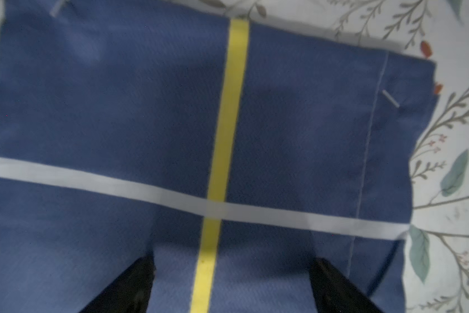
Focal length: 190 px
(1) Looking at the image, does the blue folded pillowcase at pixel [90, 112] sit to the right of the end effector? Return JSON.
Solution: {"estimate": false}
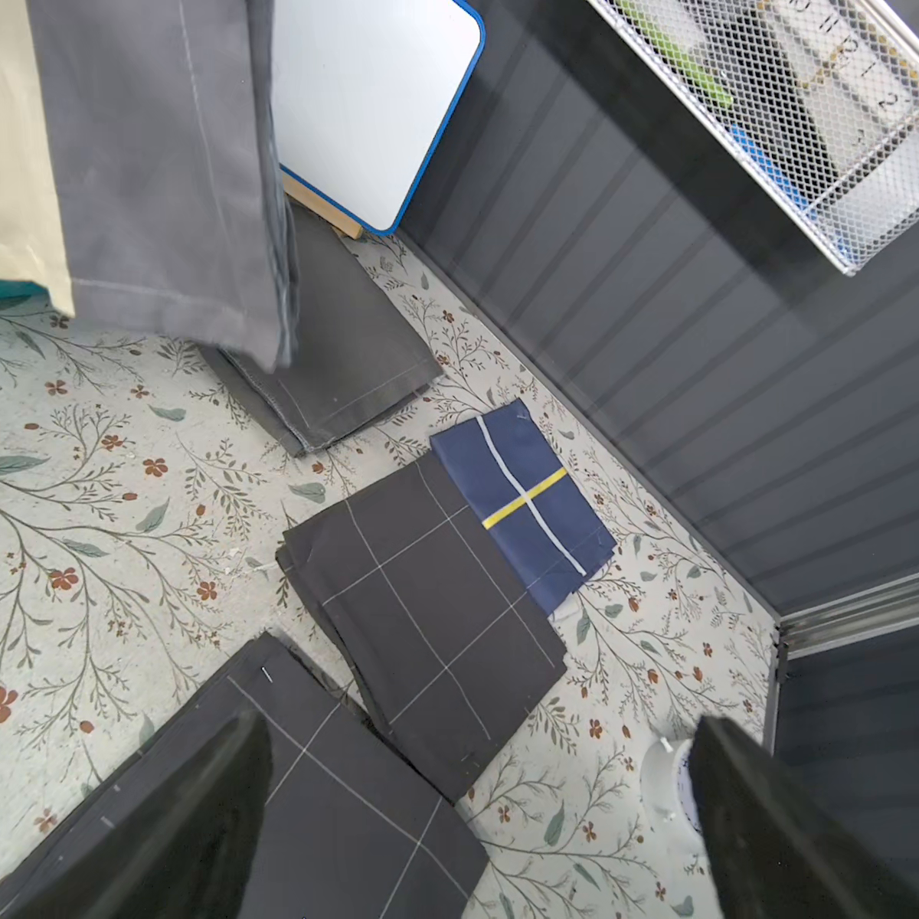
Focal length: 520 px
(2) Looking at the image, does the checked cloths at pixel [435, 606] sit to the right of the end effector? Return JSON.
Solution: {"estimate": false}
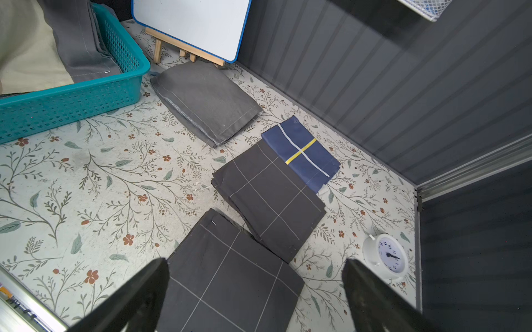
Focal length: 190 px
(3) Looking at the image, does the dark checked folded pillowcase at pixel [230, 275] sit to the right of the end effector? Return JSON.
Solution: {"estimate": false}
